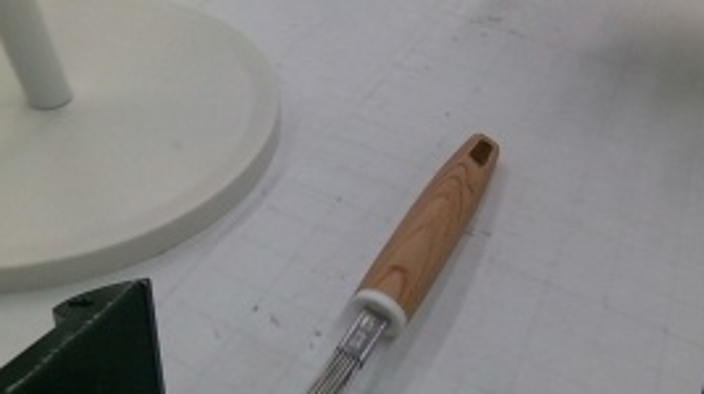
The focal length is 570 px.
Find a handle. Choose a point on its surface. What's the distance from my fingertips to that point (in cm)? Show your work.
Where the fingertips would meet: at (424, 311), depth ≈ 11.4 cm
Handle: at (429, 229), depth ≈ 21.5 cm
Ahead = object depth − fingertip depth = 21.5 − 11.4 = 10.1 cm
Right of the fingertips ≈ 1.1 cm
Down from the fingertips ≈ -2.4 cm
Total distance = √(ahead² + right² + down²) = √(10.1² + 1.1² + (-2.4)²) = 10.4 cm
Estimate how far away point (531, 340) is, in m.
0.211
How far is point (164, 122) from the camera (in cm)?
25.7
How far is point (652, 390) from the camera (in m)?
0.202
